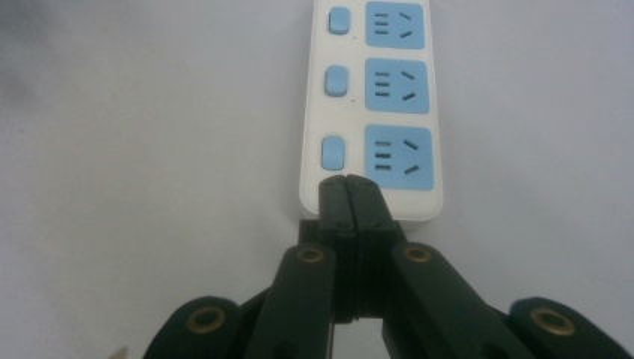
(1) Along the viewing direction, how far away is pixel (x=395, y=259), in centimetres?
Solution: 7.2
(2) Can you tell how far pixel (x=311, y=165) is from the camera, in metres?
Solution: 0.163
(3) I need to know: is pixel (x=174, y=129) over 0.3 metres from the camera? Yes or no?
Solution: No
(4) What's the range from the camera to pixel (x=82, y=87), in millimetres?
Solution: 206
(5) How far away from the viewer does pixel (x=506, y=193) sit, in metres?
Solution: 0.191
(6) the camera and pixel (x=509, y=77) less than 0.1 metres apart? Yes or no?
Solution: No
